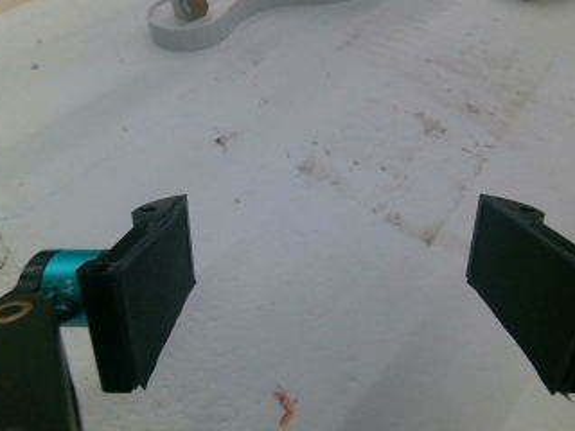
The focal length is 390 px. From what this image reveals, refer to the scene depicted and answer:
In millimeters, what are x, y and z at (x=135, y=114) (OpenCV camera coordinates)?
(-90, -60, 233)

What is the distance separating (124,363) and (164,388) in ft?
0.251

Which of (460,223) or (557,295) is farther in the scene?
(460,223)

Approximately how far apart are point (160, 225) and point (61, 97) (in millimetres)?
207

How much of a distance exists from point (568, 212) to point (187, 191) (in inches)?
7.20

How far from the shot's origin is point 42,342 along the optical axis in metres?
0.059

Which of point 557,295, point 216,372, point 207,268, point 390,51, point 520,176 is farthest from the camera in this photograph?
point 390,51

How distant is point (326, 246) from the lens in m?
0.173

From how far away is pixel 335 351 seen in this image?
14.6 centimetres

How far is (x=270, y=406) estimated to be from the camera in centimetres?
13.5

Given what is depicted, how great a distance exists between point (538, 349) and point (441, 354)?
2.66 inches

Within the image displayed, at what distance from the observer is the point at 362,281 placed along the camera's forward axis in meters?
0.163

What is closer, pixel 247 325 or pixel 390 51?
pixel 247 325

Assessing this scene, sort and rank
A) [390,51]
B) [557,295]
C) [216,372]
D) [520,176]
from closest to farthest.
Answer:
[557,295], [216,372], [520,176], [390,51]

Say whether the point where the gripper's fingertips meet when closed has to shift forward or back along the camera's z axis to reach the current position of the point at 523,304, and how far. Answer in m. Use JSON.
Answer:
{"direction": "back", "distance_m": 0.029}

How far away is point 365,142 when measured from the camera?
21.1 cm

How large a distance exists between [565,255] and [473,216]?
0.112 meters

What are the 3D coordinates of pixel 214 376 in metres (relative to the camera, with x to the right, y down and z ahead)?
(-0.026, 0.059, 0.142)

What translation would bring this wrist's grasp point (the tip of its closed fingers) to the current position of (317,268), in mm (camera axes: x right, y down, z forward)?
(0, 15, 54)

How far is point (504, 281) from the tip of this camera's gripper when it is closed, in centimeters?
4.6

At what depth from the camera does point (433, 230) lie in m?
0.176

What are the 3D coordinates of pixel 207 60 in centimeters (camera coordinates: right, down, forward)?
(-5.4, -10.5, 26.5)

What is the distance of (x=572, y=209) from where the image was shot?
0.180 metres

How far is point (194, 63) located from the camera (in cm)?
26.2

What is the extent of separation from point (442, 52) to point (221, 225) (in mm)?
195

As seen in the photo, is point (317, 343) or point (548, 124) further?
point (548, 124)

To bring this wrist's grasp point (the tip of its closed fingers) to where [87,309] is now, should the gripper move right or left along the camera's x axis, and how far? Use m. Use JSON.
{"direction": "left", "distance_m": 0.048}
